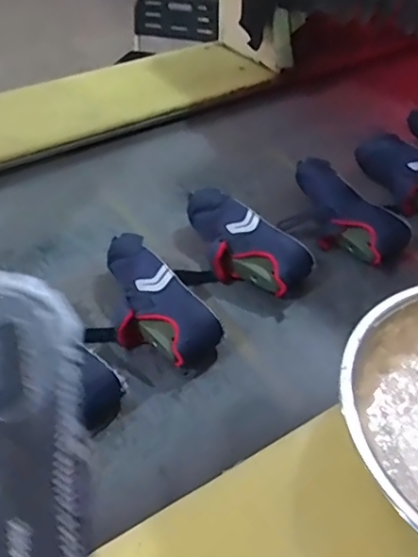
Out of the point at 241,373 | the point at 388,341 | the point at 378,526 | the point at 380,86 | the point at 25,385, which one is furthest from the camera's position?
the point at 380,86

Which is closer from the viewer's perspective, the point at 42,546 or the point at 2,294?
the point at 42,546

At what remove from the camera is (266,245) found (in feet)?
2.562

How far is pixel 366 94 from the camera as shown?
125.9 cm

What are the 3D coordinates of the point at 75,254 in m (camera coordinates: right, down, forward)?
(-0.225, -0.039, 0.883)

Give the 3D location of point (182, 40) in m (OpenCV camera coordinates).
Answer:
(-0.116, -1.047, 2.335)

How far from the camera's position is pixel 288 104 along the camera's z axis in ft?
4.703

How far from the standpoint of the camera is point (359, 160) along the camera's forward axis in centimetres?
106.3

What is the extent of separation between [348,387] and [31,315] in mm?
301

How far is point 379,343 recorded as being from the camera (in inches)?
22.96

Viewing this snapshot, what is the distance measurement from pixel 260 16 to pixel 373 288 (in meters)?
0.797

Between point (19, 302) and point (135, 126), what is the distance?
906 mm

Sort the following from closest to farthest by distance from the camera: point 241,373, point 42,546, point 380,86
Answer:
point 42,546 < point 241,373 < point 380,86

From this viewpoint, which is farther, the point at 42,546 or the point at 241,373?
the point at 241,373

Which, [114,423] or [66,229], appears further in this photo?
[66,229]

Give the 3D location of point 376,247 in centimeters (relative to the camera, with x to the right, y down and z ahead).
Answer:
(26.2, -4.9, 83.8)

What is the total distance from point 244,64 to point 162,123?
0.323 m

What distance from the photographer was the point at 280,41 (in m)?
1.257

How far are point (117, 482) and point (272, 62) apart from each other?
43.54 inches

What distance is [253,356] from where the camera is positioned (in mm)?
709

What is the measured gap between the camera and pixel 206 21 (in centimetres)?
224.8

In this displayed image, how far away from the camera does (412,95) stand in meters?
1.157

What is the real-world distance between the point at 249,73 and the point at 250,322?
85.2 centimetres
